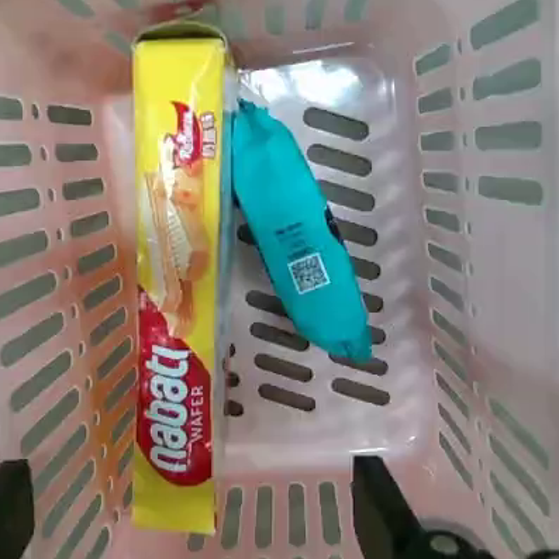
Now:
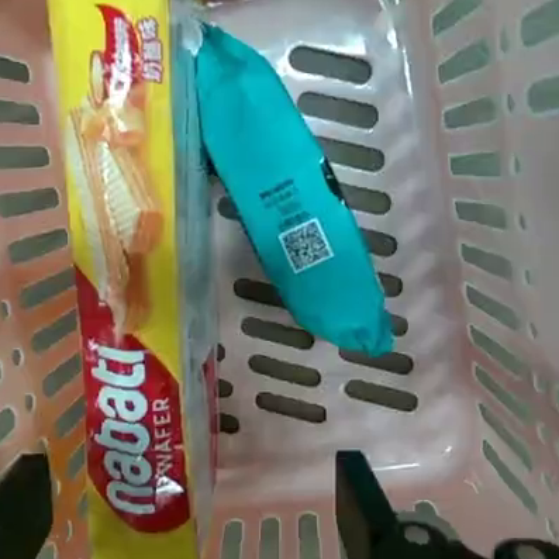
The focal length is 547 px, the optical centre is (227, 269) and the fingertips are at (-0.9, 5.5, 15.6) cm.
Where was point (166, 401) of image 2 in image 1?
[201, 389]
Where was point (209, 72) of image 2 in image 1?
[241, 135]
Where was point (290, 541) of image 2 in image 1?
[281, 505]
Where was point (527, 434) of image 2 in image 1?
[469, 427]
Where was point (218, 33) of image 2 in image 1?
[252, 107]
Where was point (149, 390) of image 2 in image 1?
[190, 380]
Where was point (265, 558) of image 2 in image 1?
[261, 516]
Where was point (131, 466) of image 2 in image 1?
[171, 435]
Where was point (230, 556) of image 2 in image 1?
[232, 514]
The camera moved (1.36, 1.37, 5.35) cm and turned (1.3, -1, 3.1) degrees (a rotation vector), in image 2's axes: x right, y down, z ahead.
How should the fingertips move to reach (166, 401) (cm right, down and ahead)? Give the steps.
Same point in image 1: (201, 389)
Lens distortion: small
With the camera's turn undone = (201, 389) rotated by (-1.3, 1, -3.1) degrees = (217, 403)
Disparity in x = 217 - 166 = 51 px
Pixels from centre = 217 - 227 = -10 px
Depth = (focal length * move right - pixels from centre * move ahead) / disparity = (547 * 1.36 - (-10) * 5.35) / 51 = (743.92 - (-53.5)) / 51 = 797.42 / 51 = 15.6 cm
Right of the camera = (x - centre x) * depth / focal length = (166 - 227) * 15.6 / 547 = -1.7 cm
Down from the camera = (y - centre y) * depth / focal length = (401 - 269) * 15.6 / 547 = 3.8 cm
From the fingertips = (right, down, depth) - fingertips = (-1.7, 3.8, 15.6) - (-0.9, 5.5, 15.6) = (-0.8, -1.7, 0.0) cm
Between the fingers? maybe
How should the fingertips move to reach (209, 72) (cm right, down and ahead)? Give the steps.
Same point in image 1: (241, 135)
Lens distortion: small
With the camera's turn undone = (241, 135) rotated by (-1.3, 1, -3.1) degrees = (244, 147)
Disparity in y = 147 - 72 = 75 px
Pixels from centre = 147 - 269 = -122 px
Depth = (focal length * move down - pixels from centre * move ahead) / disparity = (547 * 1.37 - (-122) * 5.35) / 75 = (749.39 - (-652.7)) / 75 = 1402.09 / 75 = 18.7 cm
Right of the camera = (x - centre x) * depth / focal length = (209 - 227) * 18.7 / 547 = -0.6 cm
Down from the camera = (y - centre y) * depth / focal length = (72 - 269) * 18.7 / 547 = -6.7 cm
From the fingertips = (right, down, depth) - fingertips = (-0.6, -6.7, 18.7) - (-0.9, 5.5, 15.6) = (0.3, -12.2, 3.1) cm
Between the fingers? no
